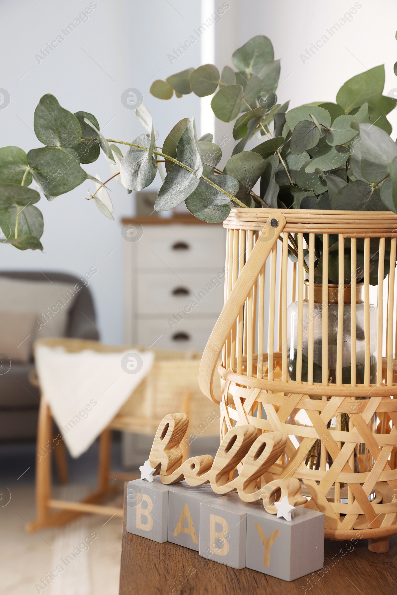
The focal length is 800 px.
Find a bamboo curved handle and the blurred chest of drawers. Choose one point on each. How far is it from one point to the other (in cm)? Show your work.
Bamboo curved handle: at (238, 302), depth: about 72.2 cm
Blurred chest of drawers: at (172, 281), depth: about 254.7 cm
Offset in the image plane: about 13.0 cm
Depth offset = 254.7 - 72.2 = 182.5 cm
Total distance = sqrt(offset in the image plane^2 + depth offset^2) = sqrt(13.0^2 + 182.5^2) = 183.0 cm
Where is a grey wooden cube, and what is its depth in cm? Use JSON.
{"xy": [284, 543], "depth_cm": 66.2}
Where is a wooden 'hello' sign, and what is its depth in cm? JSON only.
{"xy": [226, 463], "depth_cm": 71.0}
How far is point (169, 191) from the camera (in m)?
0.718
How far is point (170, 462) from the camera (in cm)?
75.1
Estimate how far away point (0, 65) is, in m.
2.718
